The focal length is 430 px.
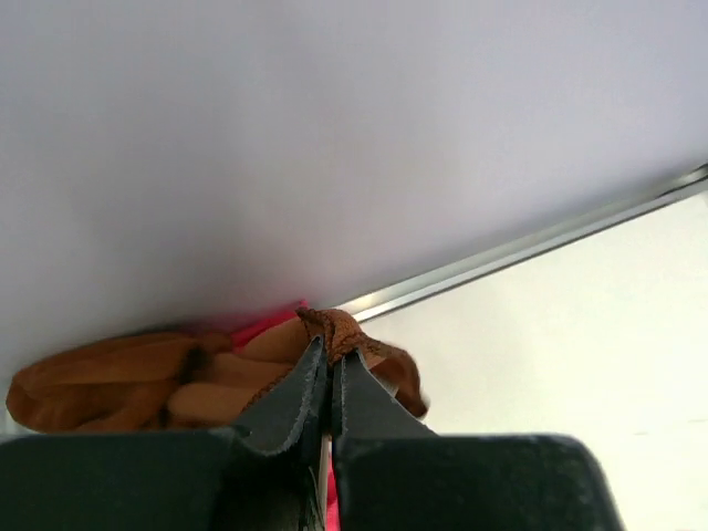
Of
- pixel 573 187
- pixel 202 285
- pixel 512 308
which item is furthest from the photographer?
pixel 512 308

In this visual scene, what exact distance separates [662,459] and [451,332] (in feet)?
0.81

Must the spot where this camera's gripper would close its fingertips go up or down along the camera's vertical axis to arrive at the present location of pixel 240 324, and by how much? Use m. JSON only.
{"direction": "down", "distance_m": 0.030}

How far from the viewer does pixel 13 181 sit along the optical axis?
0.570 ft

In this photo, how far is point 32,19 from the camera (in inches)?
5.00

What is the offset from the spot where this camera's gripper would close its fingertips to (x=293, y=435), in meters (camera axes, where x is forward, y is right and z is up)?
(-0.079, -0.003, -0.003)

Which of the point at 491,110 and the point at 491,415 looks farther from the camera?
the point at 491,415

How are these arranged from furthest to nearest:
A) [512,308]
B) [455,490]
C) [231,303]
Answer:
[512,308] > [231,303] > [455,490]

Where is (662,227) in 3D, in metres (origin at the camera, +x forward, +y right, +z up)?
(0.519, 0.366, 0.051)

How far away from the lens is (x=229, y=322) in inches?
16.03

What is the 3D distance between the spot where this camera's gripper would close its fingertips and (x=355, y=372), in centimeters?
4.2

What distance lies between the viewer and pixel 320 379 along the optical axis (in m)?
0.10

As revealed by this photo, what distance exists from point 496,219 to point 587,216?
18.4cm

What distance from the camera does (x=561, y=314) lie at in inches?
18.73

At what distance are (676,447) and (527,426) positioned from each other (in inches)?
6.20

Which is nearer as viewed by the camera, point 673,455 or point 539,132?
point 539,132

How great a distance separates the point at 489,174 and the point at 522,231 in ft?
0.63

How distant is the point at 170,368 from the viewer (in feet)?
1.20

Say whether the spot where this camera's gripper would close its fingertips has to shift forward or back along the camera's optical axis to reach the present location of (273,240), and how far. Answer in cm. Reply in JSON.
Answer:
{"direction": "forward", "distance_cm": 15.0}

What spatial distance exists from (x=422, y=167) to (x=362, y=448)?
26.4 cm

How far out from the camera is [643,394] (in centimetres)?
45.4

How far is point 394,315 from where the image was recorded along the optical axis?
0.47 m

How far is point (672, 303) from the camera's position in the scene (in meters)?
0.49

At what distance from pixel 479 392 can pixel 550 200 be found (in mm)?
207

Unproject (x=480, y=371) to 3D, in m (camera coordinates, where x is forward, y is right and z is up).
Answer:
(0.451, 0.125, -0.107)

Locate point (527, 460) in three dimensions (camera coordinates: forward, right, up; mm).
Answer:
(32, 13, -14)

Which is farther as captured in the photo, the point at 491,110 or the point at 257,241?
the point at 257,241
